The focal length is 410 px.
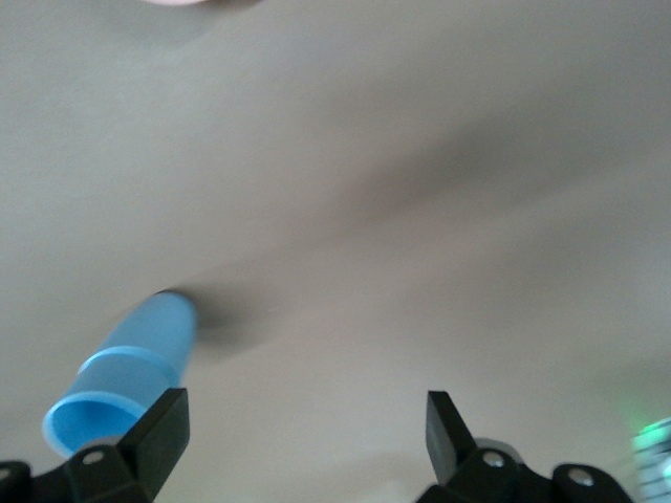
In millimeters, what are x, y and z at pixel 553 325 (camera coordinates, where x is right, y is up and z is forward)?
(247, -83, 463)

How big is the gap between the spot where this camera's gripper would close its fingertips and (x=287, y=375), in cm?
32.6

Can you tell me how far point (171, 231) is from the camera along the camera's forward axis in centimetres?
39.2

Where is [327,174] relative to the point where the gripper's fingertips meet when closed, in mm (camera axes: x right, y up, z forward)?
(1, 132, 211)

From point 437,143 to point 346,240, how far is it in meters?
0.125

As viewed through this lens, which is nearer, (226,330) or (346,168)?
(346,168)

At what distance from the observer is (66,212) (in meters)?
0.379

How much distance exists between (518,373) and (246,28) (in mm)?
470

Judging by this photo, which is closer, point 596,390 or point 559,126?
point 559,126

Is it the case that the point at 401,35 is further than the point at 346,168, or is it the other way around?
the point at 346,168

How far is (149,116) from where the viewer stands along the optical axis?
0.346 m

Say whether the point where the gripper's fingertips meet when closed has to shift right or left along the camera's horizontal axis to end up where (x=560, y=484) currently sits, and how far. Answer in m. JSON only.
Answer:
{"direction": "right", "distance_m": 0.063}

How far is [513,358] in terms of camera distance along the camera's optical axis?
48.2 cm

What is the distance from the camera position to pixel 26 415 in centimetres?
48.4

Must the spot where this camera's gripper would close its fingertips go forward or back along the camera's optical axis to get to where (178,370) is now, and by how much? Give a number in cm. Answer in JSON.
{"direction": "forward", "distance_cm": 17.1}

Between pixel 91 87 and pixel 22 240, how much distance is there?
0.170 metres

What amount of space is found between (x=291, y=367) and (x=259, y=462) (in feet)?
0.559

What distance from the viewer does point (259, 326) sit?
0.444 metres

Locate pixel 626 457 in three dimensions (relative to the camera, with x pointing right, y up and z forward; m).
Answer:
(0.411, -0.292, 0.573)

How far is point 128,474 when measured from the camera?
105 mm

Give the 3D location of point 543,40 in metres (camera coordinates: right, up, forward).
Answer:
(0.171, 0.177, 0.334)

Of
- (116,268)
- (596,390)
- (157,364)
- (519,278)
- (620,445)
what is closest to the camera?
(157,364)

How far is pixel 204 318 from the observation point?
436 mm

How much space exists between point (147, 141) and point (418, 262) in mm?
281

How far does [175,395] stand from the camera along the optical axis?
140mm

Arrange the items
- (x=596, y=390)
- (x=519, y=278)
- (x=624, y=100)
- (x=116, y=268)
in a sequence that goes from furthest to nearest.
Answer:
(x=596, y=390), (x=519, y=278), (x=116, y=268), (x=624, y=100)

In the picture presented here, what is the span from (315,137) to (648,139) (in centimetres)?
30.9
